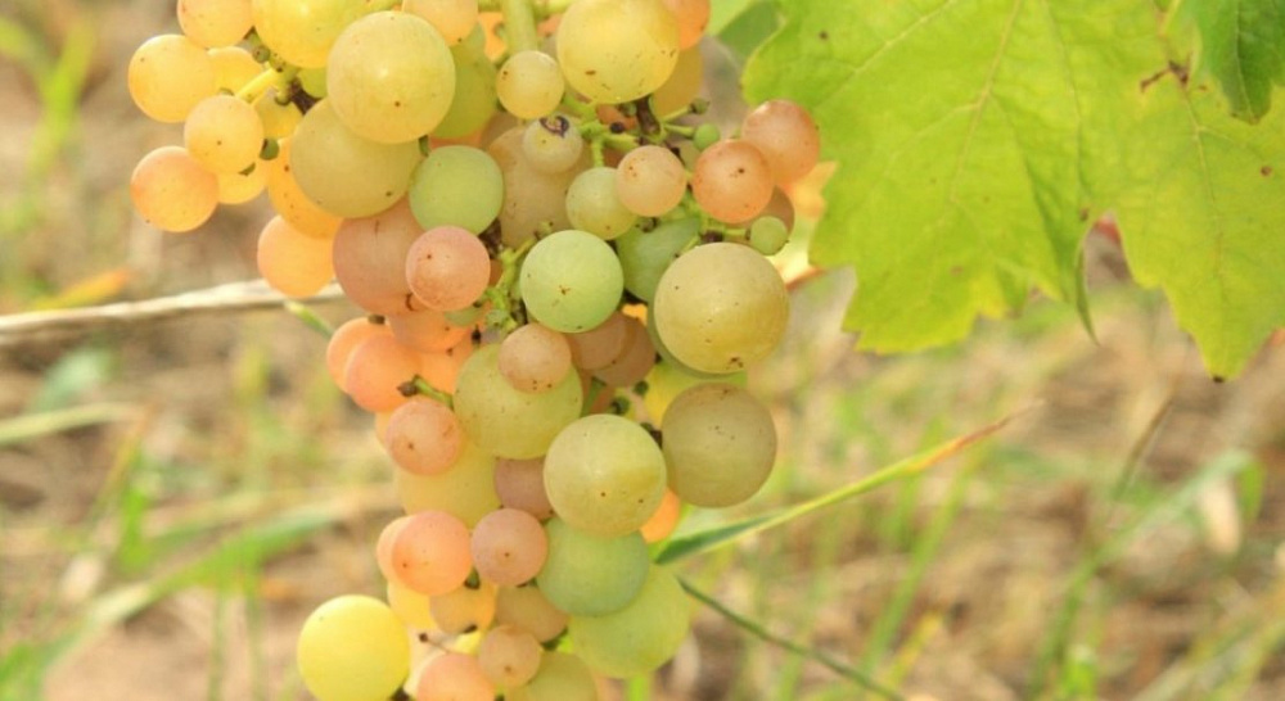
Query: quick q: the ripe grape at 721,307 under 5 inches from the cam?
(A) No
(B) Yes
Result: (A) No
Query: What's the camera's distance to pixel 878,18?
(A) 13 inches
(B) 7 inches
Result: (A) 13 inches
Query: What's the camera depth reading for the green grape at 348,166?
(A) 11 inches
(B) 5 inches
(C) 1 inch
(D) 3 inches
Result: (A) 11 inches
